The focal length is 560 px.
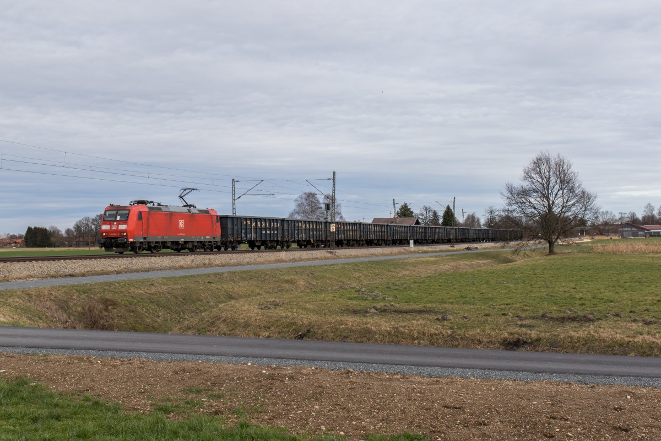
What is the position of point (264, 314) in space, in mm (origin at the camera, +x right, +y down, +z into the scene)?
(-1976, 2796, 16641)

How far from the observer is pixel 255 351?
37.8 ft

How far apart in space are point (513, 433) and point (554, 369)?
4178 millimetres

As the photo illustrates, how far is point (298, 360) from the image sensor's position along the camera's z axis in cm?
1057

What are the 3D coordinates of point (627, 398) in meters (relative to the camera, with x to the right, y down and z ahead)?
(3.90, 2.34, 7.36)

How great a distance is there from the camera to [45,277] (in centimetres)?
2466

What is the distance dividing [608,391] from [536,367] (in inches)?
81.2

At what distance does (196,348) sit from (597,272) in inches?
1013

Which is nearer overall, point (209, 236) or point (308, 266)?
point (308, 266)

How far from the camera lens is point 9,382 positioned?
8383 millimetres

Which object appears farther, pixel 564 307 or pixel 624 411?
pixel 564 307

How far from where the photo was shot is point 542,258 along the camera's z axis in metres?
52.4

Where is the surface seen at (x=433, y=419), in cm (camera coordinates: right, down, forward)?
(121, 233, 654)

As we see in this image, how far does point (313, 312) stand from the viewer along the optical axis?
16.7 metres

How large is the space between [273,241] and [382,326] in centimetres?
4183

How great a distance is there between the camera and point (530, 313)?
50.7 feet

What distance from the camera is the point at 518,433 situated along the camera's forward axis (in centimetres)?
607

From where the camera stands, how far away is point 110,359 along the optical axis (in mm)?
10367

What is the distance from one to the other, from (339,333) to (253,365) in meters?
4.41

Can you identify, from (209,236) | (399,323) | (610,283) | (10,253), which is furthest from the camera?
(10,253)

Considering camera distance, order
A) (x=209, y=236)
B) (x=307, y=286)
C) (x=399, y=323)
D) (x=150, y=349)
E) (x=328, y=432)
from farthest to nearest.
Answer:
(x=209, y=236) → (x=307, y=286) → (x=399, y=323) → (x=150, y=349) → (x=328, y=432)

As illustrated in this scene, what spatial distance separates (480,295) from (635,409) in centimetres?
1330

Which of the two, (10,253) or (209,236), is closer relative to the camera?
(209,236)
